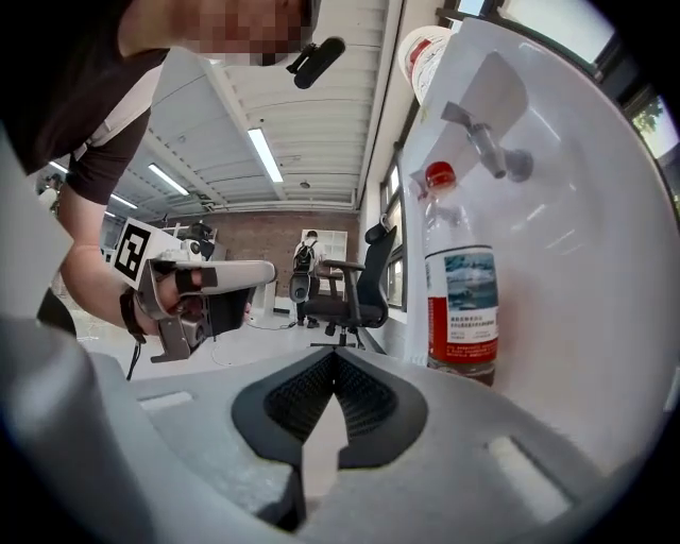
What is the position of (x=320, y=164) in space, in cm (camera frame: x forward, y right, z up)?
(243.5, -32.0, 175.9)

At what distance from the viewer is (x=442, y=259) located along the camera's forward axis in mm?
118

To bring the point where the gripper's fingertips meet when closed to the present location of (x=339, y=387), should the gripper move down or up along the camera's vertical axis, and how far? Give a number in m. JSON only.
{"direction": "down", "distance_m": 0.028}

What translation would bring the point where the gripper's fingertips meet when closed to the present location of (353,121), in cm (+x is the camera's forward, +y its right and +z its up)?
(157.3, 19.2, 198.4)

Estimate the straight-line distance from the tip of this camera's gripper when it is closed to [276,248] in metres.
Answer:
3.90

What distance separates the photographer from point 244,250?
3655mm

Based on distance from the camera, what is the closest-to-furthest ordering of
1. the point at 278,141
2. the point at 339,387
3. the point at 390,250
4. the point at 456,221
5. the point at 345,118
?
the point at 339,387 → the point at 456,221 → the point at 390,250 → the point at 345,118 → the point at 278,141

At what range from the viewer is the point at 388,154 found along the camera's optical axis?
1.90 meters

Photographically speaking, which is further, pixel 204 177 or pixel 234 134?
pixel 204 177

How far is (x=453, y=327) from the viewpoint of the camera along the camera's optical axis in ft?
0.34

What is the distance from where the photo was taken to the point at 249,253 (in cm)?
364.2

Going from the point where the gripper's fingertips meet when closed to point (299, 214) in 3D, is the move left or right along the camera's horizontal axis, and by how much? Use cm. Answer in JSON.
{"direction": "left", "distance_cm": 99.5}

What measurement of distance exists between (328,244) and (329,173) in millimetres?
1493

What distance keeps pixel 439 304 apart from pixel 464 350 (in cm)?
4.1

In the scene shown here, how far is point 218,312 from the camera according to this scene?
175 mm

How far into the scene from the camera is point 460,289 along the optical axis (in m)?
0.10

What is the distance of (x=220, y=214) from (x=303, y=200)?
8.411 feet

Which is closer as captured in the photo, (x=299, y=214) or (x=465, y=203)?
(x=465, y=203)

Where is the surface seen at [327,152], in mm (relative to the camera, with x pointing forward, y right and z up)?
(2200, -180, 1813)

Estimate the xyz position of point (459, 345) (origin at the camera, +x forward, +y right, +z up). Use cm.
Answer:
(9.7, 9.1, -5.9)

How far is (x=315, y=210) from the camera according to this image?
3746mm

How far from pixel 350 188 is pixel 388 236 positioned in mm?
2360

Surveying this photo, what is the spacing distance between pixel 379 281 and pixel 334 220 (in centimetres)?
306.0

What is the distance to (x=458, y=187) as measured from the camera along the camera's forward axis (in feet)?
0.43

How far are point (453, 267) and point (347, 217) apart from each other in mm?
3865

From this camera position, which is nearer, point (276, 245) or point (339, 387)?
point (339, 387)

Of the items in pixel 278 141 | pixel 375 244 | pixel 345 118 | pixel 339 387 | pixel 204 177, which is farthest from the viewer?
pixel 204 177
